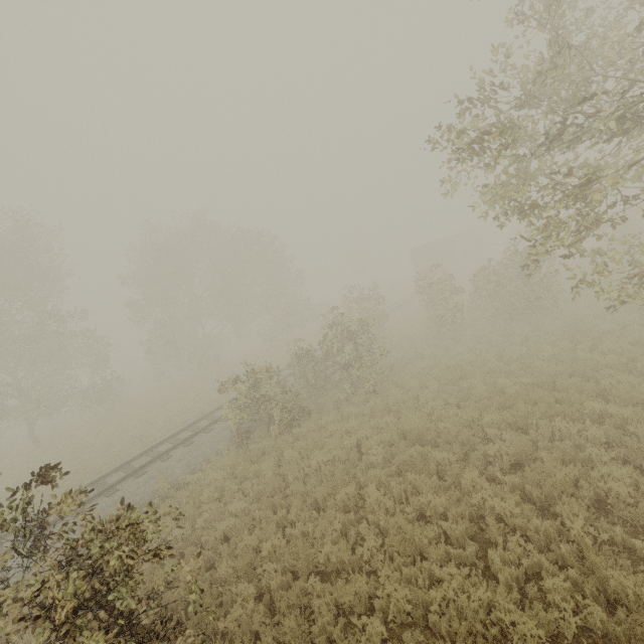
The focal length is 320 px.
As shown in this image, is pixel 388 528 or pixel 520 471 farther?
pixel 520 471

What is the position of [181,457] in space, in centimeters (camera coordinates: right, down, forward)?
(-578, 558, 1327)

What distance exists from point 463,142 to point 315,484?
9285mm

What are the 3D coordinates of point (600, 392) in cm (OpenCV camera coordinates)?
(832, 212, 963)

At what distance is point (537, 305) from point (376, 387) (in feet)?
34.8

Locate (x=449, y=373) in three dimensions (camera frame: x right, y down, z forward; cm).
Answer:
(503, 205, 1273)

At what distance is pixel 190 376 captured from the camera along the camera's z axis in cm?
3133

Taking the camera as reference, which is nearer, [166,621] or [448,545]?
[166,621]

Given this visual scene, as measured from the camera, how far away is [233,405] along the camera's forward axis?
41.3ft

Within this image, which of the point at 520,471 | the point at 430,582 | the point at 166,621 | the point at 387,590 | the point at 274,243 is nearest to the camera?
the point at 166,621

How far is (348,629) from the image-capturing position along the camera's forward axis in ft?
18.0

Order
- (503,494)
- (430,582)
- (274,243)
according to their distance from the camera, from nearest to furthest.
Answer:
1. (430,582)
2. (503,494)
3. (274,243)

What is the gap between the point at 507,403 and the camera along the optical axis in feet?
33.6

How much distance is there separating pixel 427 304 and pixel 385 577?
1560 cm

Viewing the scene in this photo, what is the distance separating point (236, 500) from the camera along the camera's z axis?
9.66m

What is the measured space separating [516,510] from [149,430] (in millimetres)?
19547

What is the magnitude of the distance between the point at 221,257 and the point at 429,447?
2550cm

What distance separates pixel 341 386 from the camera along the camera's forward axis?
15648mm

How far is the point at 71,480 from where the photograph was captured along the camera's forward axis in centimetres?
1530

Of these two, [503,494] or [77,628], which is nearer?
[77,628]

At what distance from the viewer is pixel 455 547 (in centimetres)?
636
